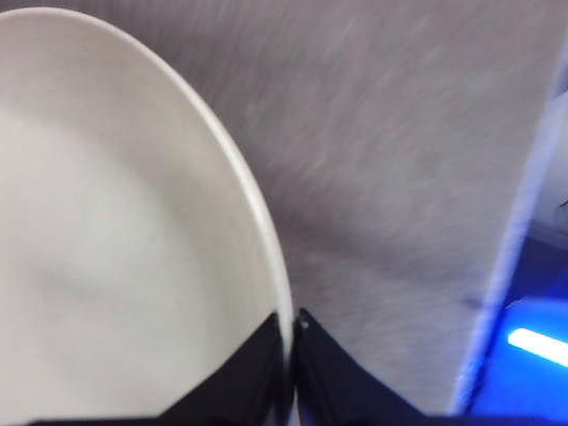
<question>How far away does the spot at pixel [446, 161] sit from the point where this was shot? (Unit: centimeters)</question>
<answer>19.8</answer>
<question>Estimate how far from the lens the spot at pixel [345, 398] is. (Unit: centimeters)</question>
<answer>8.3</answer>
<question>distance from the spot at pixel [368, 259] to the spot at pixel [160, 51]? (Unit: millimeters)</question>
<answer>133</answer>
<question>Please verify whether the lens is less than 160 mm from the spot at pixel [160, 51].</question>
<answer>no</answer>
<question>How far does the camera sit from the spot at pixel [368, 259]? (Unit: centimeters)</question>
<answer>19.9</answer>
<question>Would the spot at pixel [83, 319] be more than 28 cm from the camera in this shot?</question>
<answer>no</answer>
